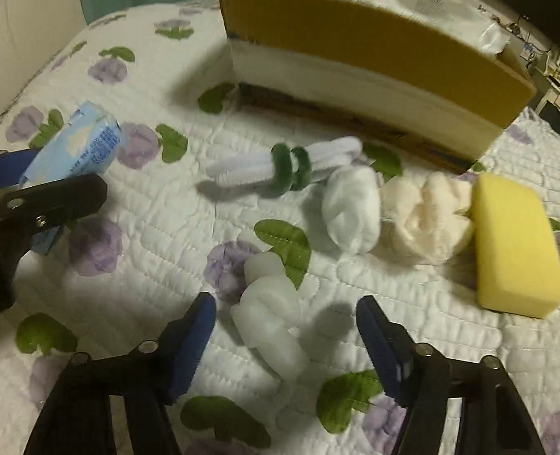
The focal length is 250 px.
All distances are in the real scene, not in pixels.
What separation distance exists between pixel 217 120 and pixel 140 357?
0.603 feet

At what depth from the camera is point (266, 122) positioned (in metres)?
0.194

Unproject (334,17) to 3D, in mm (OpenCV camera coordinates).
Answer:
(30, -118, 104)

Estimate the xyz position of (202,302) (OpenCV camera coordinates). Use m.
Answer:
(-0.033, 0.032, 0.102)

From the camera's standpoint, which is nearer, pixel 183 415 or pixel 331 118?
pixel 183 415

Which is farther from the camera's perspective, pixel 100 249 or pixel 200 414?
pixel 100 249

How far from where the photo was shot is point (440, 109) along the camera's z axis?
12.9 centimetres

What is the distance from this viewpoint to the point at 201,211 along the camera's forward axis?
16.2cm

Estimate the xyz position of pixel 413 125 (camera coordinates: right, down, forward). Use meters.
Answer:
(0.094, -0.073, 0.152)

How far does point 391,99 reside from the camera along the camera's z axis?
0.464ft

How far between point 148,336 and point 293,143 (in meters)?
0.164

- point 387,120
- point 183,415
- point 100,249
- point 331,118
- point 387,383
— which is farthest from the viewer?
point 331,118

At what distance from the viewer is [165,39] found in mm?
209

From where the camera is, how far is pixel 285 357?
106 mm

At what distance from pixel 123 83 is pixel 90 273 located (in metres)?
0.173

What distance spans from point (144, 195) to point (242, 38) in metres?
0.128

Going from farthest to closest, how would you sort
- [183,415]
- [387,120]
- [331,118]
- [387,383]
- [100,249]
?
[331,118]
[387,120]
[100,249]
[183,415]
[387,383]

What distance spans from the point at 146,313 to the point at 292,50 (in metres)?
0.183

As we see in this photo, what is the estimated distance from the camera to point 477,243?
12.8 centimetres

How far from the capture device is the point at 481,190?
13.8 cm

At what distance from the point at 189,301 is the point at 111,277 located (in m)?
0.054

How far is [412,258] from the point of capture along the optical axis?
127mm
